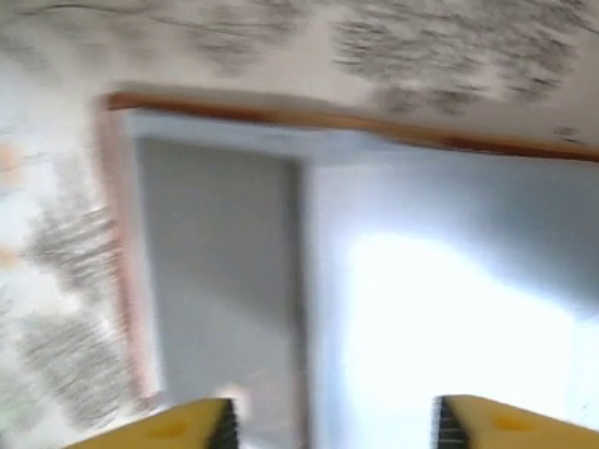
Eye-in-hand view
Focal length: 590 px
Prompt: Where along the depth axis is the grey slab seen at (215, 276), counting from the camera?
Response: About 156 millimeters.

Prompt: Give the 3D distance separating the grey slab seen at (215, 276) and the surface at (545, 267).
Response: About 83 millimeters.

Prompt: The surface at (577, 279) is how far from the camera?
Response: About 106 millimeters.

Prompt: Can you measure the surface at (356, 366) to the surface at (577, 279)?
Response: About 55 millimeters.

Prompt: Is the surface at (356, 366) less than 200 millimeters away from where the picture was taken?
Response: Yes.

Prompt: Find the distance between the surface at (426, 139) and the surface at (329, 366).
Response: About 60 millimeters.

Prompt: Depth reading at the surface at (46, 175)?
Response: About 199 millimeters.

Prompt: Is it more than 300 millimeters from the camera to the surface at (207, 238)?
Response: No.

